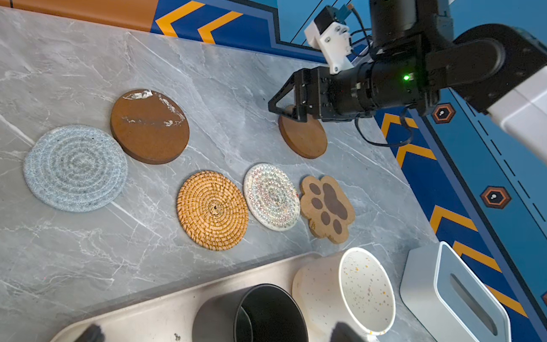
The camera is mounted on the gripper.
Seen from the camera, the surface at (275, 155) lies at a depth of 50.6 cm.
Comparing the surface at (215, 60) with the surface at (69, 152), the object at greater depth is the surface at (215, 60).
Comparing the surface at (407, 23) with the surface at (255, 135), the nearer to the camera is the surface at (407, 23).
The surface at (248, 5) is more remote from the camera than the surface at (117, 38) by 12.6 cm.
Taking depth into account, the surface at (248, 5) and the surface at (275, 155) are 26.9 cm apart.
